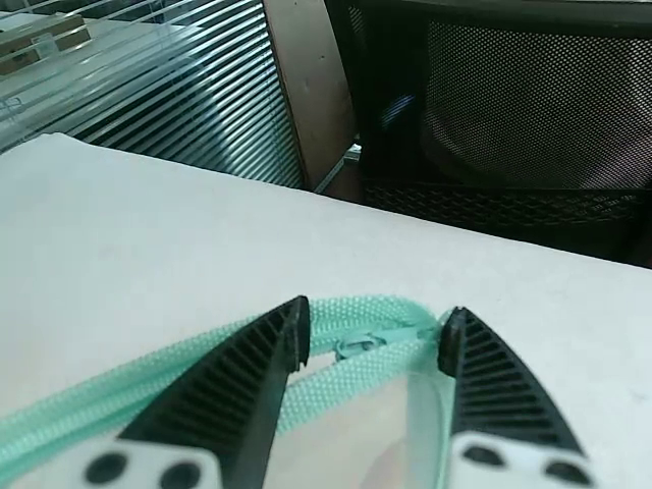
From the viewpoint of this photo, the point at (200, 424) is 8.9 centimeters away.
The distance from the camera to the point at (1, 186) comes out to 39.5 centimeters.
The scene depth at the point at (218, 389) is 9.7 centimeters.
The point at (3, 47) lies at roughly 60.7 centimeters from the camera.
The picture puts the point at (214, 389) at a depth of 9.7 centimeters.
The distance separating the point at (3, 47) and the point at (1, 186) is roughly 33.9 centimeters.
